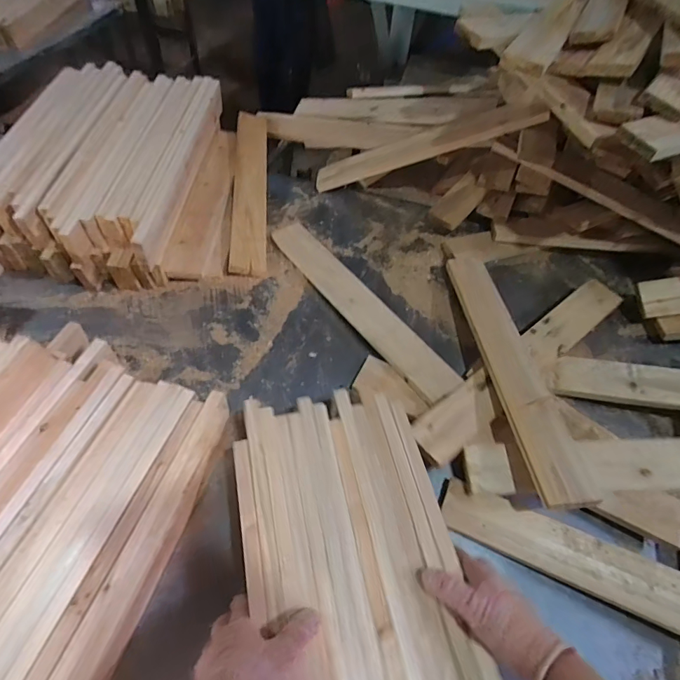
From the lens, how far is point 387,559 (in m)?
0.521

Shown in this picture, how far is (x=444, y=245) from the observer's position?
3.145 feet

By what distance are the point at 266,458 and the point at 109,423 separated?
0.737ft

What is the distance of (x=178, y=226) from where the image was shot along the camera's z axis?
85.5 centimetres

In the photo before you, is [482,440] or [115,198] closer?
[482,440]

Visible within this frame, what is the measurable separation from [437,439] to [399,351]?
0.552 ft

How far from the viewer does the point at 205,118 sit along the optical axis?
980 mm

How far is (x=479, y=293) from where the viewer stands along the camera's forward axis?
32.25 inches

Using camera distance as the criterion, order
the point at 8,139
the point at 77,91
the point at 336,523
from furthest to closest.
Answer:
the point at 77,91 > the point at 8,139 > the point at 336,523

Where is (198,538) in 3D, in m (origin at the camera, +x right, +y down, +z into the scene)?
(-0.187, 0.262, 0.568)

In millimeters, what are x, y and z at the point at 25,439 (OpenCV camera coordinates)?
(-416, 132, 570)

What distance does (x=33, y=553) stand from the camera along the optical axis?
494 mm

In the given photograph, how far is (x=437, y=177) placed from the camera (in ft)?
3.507

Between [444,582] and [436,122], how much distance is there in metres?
0.942

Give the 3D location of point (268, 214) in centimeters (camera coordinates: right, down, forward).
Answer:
(-16.2, -28.7, 98.2)

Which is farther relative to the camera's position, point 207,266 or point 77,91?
point 77,91

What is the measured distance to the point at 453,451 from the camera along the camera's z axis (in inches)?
25.00

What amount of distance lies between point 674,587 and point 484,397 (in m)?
0.330

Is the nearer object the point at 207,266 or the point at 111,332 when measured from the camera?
the point at 111,332

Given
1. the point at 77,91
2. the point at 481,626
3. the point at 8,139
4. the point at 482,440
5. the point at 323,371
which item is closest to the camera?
the point at 481,626

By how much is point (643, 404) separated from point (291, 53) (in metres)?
2.458

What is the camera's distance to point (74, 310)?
79.6 centimetres

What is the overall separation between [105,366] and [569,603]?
28.74 inches
